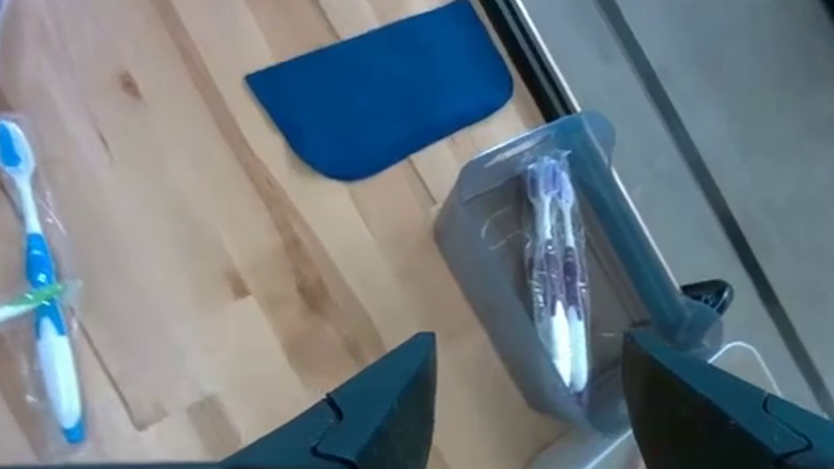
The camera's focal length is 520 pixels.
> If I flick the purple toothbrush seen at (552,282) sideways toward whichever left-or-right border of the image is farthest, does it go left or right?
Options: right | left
left
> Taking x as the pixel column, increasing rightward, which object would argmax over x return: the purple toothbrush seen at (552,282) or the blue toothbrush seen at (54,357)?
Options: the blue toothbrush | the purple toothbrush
the purple toothbrush
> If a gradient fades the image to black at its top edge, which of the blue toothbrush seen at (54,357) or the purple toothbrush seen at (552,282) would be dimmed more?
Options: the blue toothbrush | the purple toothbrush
the purple toothbrush
